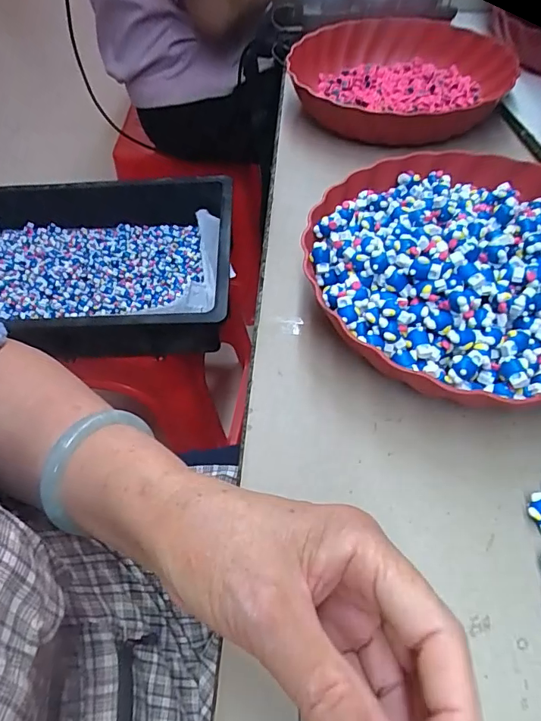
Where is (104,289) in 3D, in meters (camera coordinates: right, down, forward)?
(-0.254, -0.109, 0.700)

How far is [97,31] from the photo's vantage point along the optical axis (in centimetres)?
91.0

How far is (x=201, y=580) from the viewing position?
0.16 m

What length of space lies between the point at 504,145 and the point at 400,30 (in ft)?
0.85

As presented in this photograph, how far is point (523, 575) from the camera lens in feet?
0.79

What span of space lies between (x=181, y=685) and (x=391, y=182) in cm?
44.6

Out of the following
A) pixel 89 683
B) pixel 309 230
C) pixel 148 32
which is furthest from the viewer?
pixel 148 32

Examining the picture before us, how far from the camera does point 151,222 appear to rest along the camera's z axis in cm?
82.7

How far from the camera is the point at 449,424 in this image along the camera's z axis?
294 millimetres

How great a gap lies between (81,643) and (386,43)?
0.73 m

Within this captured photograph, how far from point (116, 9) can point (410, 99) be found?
0.60 m

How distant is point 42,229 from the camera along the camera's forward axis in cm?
81.0

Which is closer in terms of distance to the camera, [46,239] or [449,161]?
[449,161]

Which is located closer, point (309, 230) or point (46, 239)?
point (309, 230)

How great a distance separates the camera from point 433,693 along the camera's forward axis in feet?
0.45

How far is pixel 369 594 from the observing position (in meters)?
0.16

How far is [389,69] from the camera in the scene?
0.61m

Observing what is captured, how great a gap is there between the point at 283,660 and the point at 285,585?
0.82 inches

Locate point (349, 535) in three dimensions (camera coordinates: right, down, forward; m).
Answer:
(0.028, 0.061, 0.160)

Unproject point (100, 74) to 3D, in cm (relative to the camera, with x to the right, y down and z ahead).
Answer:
(-36.2, -60.9, 97.3)

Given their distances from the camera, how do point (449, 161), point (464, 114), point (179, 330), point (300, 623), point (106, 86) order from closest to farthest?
point (300, 623) → point (449, 161) → point (464, 114) → point (179, 330) → point (106, 86)

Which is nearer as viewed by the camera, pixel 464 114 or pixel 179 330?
pixel 464 114

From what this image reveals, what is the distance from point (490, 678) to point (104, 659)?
22.0 centimetres
